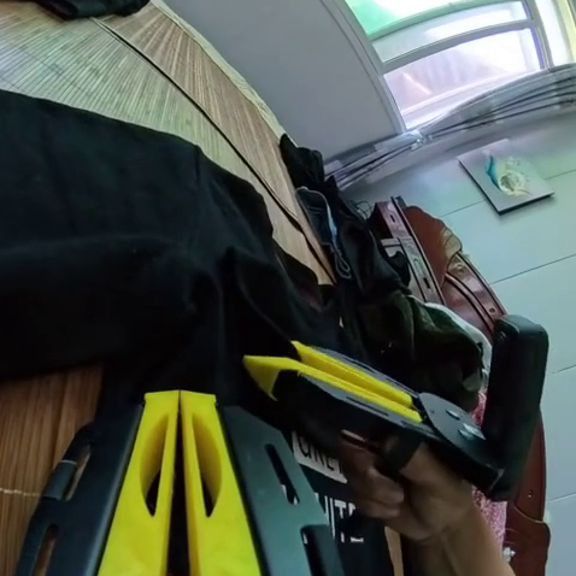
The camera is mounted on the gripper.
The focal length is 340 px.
How much farther than the spot at (233,162) is the spot at (439,366) from the camera?
(A) 15.3 cm
(B) 29.5 cm
(B) 29.5 cm
Tell me which of the spot at (417,241) and the spot at (124,190) sits nearer to the lens.
(A) the spot at (417,241)
(B) the spot at (124,190)
(B) the spot at (124,190)
Depth ordering question: the spot at (444,333) in front of the spot at (378,166) relative to the camera?
(A) No
(B) Yes
(B) Yes
What's the camera depth reading for the spot at (72,148)?
(A) 11.6 cm
(B) 2.6 cm
(C) 5.5 cm
(D) 24.3 cm
(D) 24.3 cm
